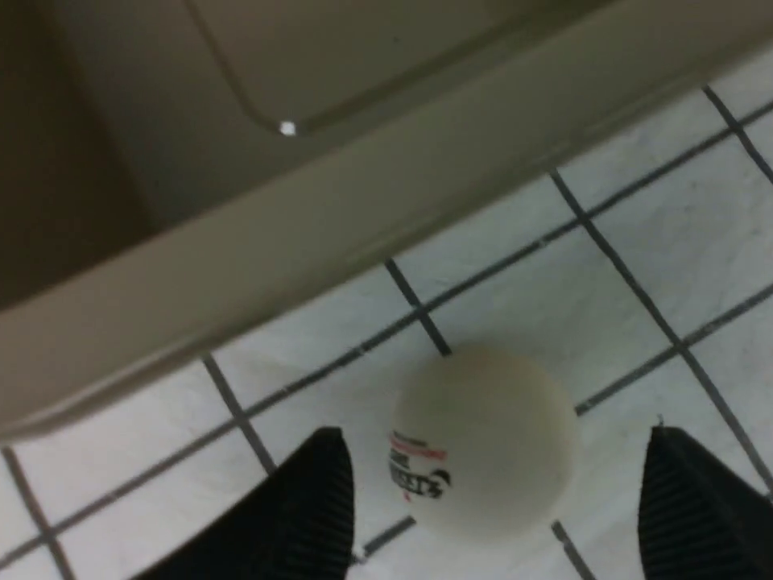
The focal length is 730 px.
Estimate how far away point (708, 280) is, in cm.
18.2
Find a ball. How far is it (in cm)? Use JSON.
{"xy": [485, 444], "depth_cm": 13.8}
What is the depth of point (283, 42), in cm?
19.3
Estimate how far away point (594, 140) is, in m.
0.096
